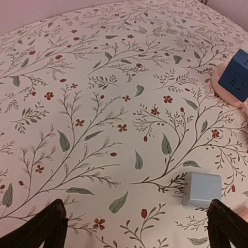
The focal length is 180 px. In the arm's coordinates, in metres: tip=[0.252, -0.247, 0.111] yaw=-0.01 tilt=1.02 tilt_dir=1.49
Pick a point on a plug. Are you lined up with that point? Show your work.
Plug: at (203, 190)
Where the gripper would land if lowered vertically: (125, 218)
Offset right in the image ≈ 0.088 m
Offset up in the image ≈ 0.028 m
Image right, in the arm's axes = (cos(yaw), sin(yaw)) = (cos(-0.01), sin(-0.01)) = (1.000, -0.010)
Image up, in the arm's axes = (-sin(yaw), cos(yaw)) = (0.010, 1.000)
Move = offset right · image right + offset up · image up = 0.088 · (1.000, -0.010) + 0.028 · (0.010, 1.000) = (0.088, 0.027) m
Goal = tip + move = (0.252, -0.247) + (0.088, 0.027) = (0.340, -0.220) m
Length of the move = √(0.088² + 0.027²) = 0.092 m
Lined up (within 0.02 m)? 0.092 ≥ 0.02, so no
